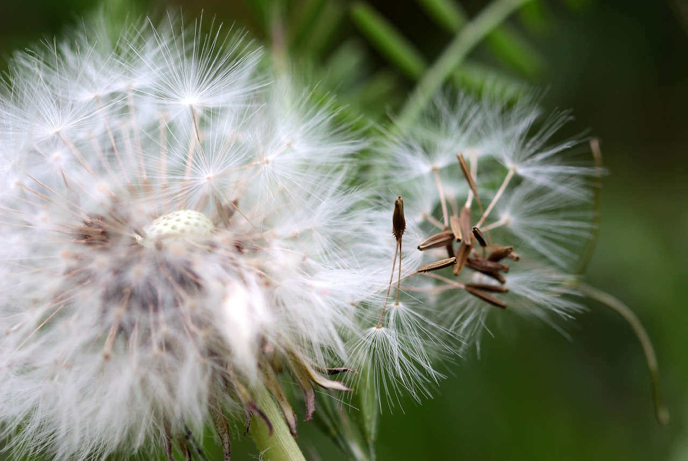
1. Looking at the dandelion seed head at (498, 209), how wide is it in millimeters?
Approximately 16 mm.
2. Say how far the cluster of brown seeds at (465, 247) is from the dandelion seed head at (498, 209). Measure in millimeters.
Approximately 10 mm.
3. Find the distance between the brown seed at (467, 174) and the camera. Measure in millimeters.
Approximately 69 mm.
